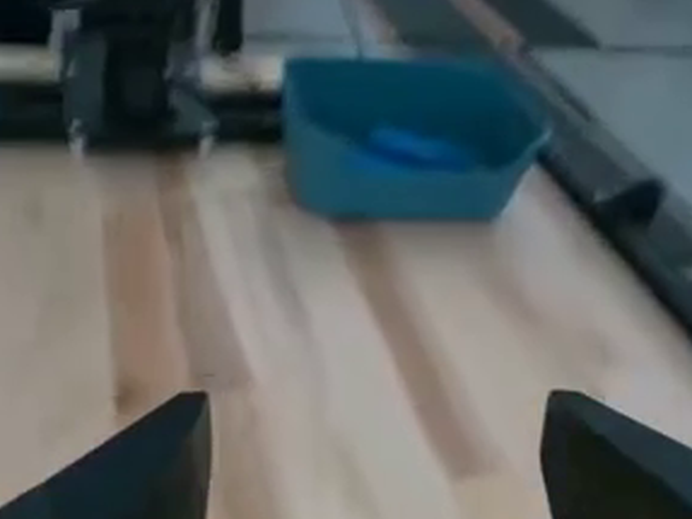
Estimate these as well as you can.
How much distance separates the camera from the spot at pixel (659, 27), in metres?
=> 3.89 m
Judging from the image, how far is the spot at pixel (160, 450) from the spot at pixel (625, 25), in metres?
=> 4.15 m
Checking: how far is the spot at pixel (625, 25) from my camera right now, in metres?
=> 3.84 m
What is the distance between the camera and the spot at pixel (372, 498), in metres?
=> 0.42 m
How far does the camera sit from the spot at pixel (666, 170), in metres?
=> 2.75 m
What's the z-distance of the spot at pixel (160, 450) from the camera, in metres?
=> 0.08 m
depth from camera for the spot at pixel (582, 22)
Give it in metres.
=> 3.74 m
